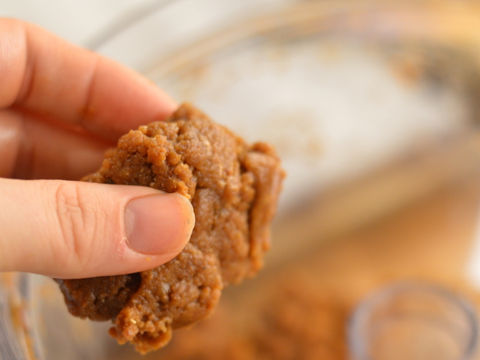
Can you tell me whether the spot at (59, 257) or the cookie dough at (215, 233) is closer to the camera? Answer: The spot at (59, 257), by the look of it.
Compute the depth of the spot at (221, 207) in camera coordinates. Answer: Somewhere near 212 mm.
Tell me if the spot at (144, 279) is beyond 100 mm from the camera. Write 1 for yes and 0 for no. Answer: 1
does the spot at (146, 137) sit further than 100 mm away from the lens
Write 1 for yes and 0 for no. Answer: 1
